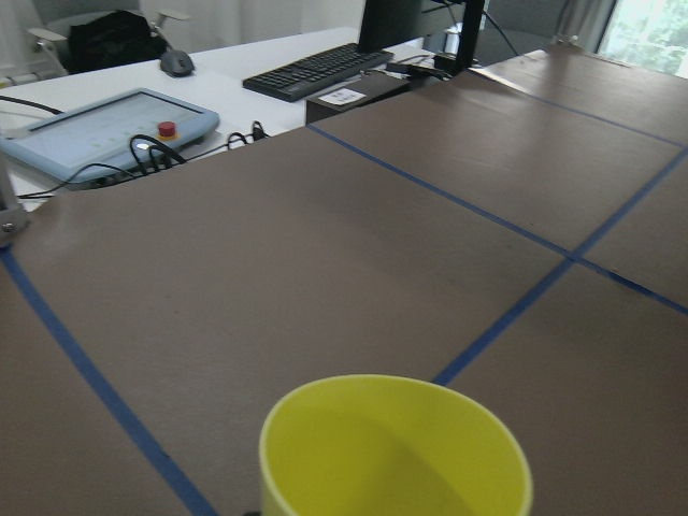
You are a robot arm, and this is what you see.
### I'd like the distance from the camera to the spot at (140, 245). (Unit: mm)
460 mm

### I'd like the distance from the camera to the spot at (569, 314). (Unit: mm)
425 mm

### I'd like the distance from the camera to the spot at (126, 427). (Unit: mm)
313 mm

